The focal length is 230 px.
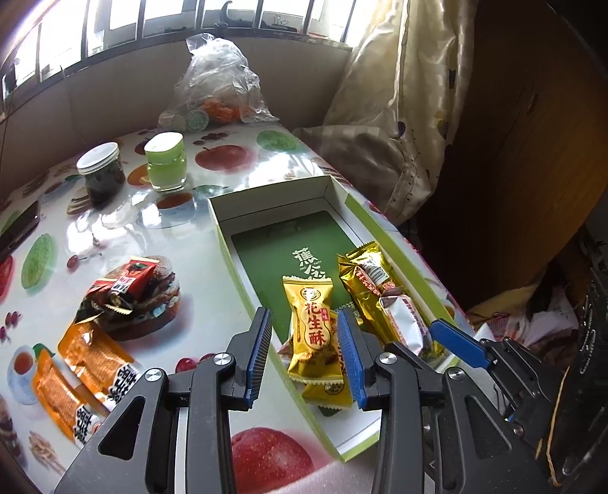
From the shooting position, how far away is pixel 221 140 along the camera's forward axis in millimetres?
365

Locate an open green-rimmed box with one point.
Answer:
(225,235)

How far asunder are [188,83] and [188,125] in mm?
87

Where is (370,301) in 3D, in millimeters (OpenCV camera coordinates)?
(58, 39, 188)

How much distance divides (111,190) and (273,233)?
250 millimetres

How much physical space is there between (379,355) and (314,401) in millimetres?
96

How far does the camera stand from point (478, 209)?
0.654 m

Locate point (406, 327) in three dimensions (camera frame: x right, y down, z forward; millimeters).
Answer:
(79, 55, 158)

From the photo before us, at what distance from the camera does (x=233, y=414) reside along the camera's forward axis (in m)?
0.135

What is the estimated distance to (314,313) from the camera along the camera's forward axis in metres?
0.154

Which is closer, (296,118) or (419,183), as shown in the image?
(419,183)

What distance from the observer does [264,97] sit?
1.683ft

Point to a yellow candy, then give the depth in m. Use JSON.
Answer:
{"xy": [310, 326], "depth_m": 0.147}

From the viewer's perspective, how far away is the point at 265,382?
15.5cm

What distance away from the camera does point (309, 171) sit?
0.333m

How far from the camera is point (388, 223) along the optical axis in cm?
29.1

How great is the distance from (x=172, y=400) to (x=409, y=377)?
0.083 meters

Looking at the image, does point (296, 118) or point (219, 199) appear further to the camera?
point (296, 118)
